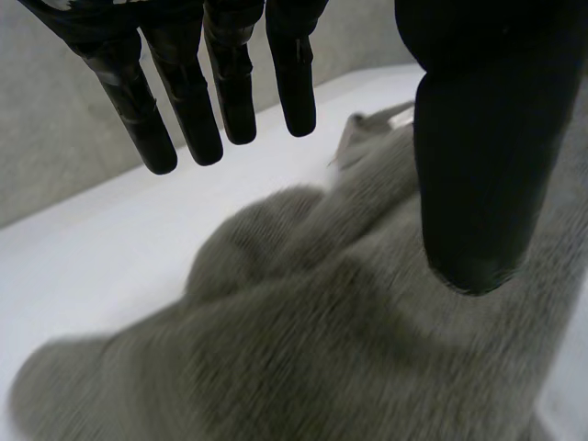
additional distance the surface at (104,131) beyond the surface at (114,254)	20.8 cm.
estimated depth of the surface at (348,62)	93.6 cm.
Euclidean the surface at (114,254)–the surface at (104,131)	30.7 cm.
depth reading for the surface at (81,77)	57.0 cm.
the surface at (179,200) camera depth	48.2 cm.
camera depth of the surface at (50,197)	58.0 cm.
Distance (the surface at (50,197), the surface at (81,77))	19.9 cm.
